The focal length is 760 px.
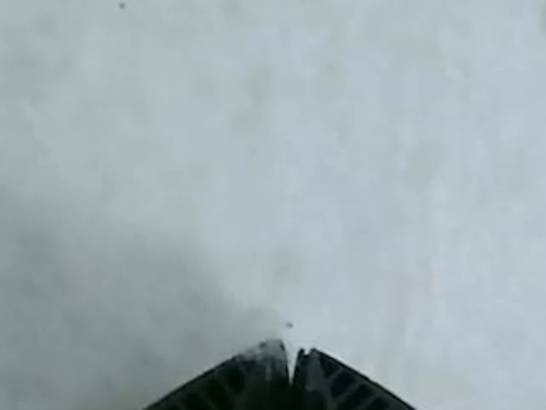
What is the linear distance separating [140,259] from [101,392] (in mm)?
23

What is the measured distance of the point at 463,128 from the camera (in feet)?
0.498

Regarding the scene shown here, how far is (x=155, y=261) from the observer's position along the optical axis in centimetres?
13.4

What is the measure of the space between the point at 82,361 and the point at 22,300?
0.014 meters

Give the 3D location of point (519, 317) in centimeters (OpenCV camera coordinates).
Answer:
(5.0, 2.3, 15.3)

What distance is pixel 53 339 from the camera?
0.129 metres

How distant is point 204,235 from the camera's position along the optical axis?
0.450 ft

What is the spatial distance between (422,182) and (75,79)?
2.63 inches

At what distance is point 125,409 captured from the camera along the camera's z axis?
13.2cm

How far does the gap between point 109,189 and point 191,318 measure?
26 mm

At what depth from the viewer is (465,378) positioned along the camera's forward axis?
149 mm

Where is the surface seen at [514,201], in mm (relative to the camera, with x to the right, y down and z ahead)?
(49, -1, 154)

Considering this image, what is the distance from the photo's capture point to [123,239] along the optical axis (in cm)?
13.3

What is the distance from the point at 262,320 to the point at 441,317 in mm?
36

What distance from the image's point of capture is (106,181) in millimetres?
133

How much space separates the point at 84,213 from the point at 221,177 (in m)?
0.024

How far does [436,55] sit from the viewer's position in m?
0.151

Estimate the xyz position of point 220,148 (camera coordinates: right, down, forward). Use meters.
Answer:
(-0.009, -0.010, 0.139)
